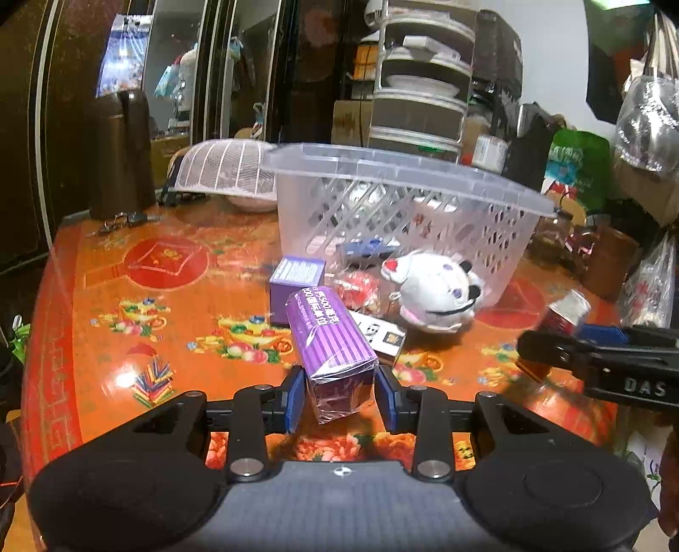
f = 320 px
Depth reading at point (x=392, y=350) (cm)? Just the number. 21.5
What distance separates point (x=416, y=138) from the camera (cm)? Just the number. 61.1
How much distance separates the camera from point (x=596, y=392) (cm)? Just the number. 10.4
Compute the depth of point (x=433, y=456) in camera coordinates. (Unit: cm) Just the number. 6.4
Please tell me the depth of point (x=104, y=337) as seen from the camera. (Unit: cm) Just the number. 21.3
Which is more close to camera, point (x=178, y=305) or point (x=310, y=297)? point (x=310, y=297)
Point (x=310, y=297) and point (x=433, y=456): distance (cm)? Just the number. 12.7
